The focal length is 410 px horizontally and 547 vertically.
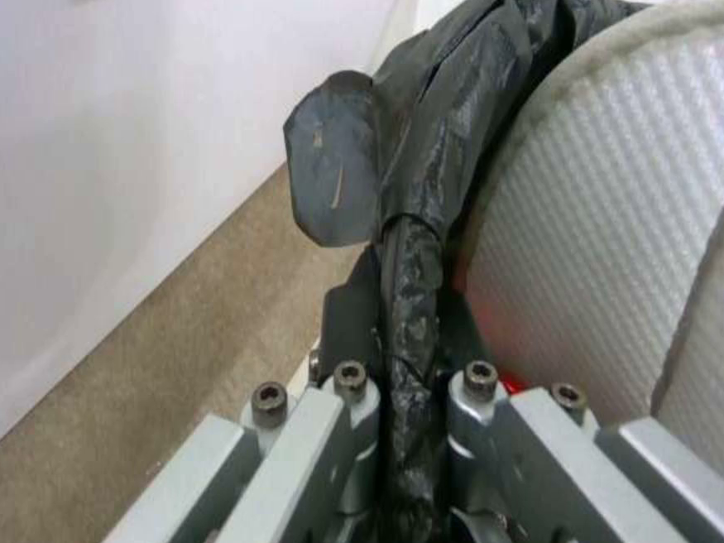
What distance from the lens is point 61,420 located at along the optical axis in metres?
0.485

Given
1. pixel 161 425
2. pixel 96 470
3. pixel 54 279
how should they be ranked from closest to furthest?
pixel 54 279 → pixel 96 470 → pixel 161 425

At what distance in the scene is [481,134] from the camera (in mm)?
120

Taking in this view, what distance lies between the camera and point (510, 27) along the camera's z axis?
0.402ft

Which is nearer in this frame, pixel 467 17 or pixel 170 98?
pixel 467 17

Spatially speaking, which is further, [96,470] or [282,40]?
[282,40]

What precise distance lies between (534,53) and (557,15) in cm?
1.2

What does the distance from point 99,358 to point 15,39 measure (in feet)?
1.201

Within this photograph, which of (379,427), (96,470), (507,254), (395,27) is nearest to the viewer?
(379,427)

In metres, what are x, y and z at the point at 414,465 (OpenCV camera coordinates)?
(0.012, 0.033, 0.092)

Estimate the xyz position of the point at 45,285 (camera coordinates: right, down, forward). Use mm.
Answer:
(-312, 10, 389)

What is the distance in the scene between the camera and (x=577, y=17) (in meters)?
0.127

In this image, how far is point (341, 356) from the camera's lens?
0.337 ft

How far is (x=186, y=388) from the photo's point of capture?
0.577 metres

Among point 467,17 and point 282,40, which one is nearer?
point 467,17

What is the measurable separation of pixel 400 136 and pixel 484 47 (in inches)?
1.20

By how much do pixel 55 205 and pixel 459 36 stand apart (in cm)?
38.1

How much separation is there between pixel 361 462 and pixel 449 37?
0.098 meters

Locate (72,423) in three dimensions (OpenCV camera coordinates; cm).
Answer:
(-36.0, 14.2, 48.9)

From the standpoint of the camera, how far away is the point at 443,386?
3.91 inches

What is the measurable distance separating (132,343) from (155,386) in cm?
5.8

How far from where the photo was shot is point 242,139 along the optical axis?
0.628 metres

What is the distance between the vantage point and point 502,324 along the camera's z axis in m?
0.159
